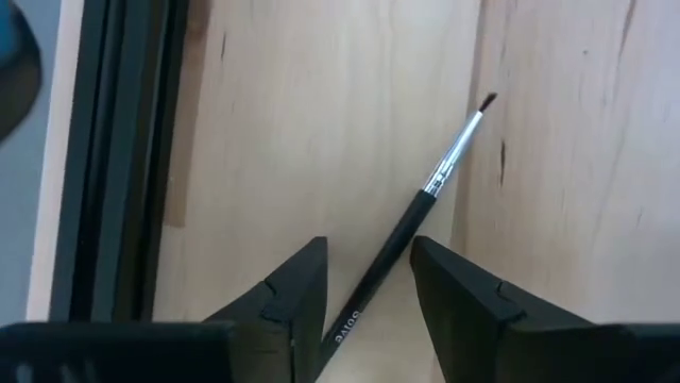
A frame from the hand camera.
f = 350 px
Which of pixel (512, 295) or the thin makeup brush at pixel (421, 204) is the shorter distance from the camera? pixel (512, 295)
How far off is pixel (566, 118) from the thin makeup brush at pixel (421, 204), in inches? 1.8 inches
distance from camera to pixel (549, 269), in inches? 3.8 inches
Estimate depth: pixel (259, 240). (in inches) 4.0 inches
